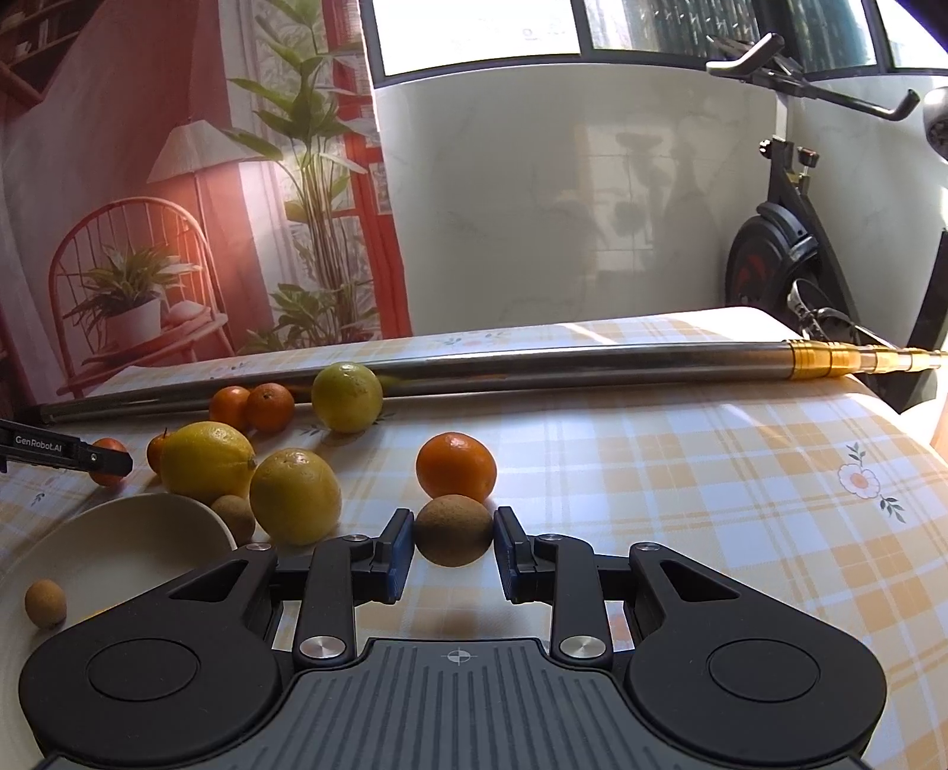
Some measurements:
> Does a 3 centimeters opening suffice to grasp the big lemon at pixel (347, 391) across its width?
No
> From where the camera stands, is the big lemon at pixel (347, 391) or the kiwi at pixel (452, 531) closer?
The kiwi
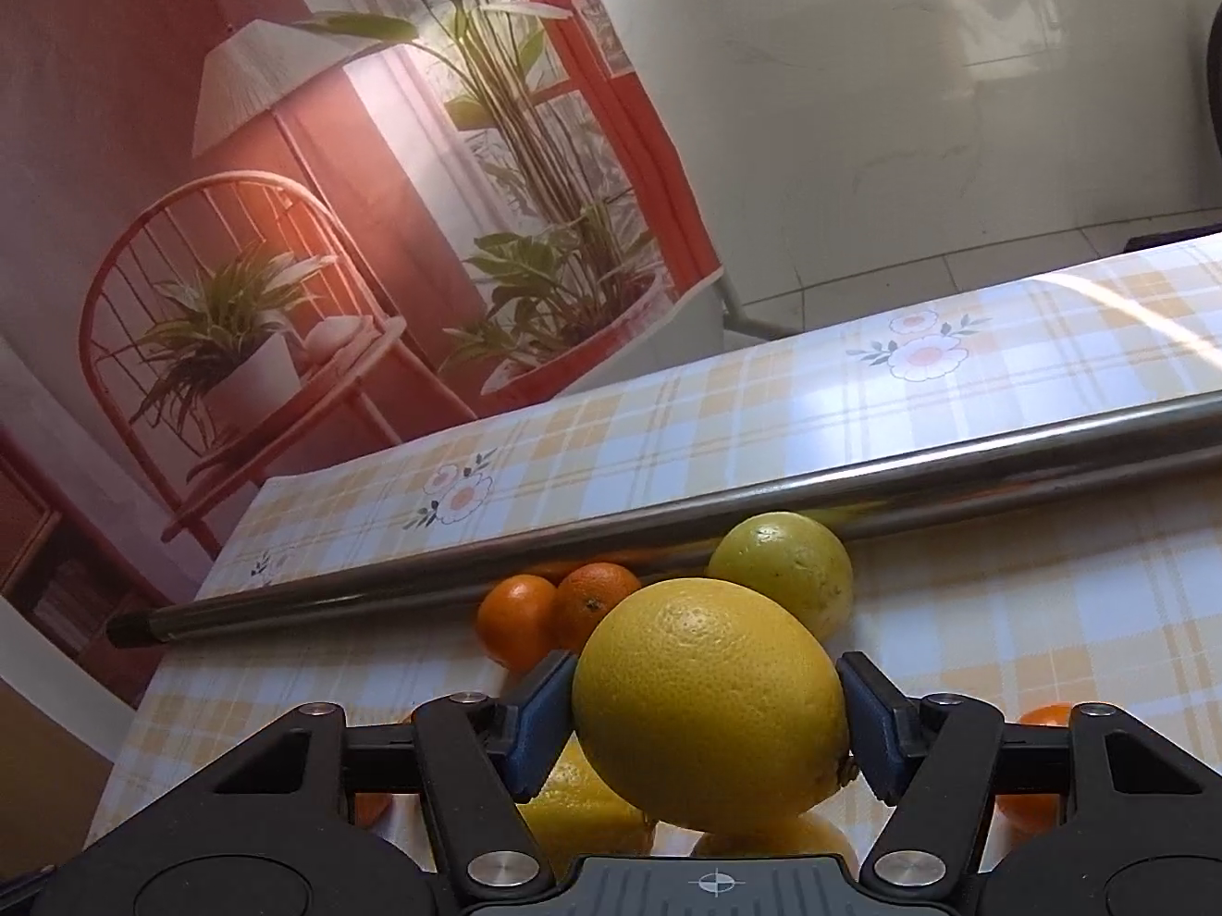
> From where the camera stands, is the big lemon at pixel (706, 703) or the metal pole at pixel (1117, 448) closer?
The big lemon
